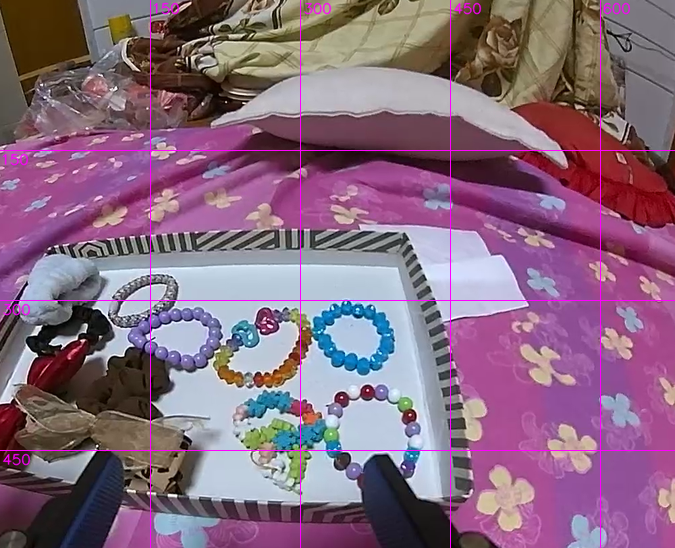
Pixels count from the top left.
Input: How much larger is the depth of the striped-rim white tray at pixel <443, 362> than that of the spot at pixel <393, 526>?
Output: 6.8 in.
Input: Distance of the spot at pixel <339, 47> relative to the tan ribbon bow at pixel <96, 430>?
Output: 33.4 in.
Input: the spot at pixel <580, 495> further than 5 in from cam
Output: Yes.
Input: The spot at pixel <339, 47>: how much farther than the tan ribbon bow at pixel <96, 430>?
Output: 23.8 in.
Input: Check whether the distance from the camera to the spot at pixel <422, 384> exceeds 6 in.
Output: Yes.
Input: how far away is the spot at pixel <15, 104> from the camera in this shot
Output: 44.4 in.
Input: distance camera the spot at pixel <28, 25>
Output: 35.7 in.
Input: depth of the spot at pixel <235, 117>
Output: 17.8 in.
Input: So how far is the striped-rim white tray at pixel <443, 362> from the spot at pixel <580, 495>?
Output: 5.4 in.
